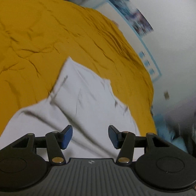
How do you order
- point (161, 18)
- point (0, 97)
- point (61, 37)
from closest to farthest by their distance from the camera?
1. point (0, 97)
2. point (61, 37)
3. point (161, 18)

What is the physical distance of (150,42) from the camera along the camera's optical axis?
163.4 centimetres

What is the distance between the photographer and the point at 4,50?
0.156 metres

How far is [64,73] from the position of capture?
0.282m

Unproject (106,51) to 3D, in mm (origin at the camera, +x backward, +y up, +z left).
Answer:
(-935, 405, -79)

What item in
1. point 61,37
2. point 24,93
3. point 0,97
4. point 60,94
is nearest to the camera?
point 0,97

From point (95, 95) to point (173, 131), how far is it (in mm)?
2352

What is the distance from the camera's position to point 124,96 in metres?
0.699

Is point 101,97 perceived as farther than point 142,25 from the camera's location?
No

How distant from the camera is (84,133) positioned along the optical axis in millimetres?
251

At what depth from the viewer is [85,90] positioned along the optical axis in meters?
0.335

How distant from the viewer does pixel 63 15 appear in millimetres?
519

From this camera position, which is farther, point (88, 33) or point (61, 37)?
point (88, 33)

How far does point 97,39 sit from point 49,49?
0.727 meters

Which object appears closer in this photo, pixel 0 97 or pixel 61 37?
pixel 0 97

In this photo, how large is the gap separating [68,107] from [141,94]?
1230mm

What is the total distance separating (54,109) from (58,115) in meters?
0.014

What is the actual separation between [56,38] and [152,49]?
1851 mm

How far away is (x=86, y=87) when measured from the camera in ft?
1.143

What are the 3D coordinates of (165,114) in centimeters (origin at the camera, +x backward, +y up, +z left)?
(-181.0, -28.9, -125.4)

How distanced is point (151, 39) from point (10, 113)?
2088 mm

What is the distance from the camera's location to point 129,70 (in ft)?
4.710

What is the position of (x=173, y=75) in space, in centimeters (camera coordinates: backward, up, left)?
(-181.1, 44.6, -147.4)
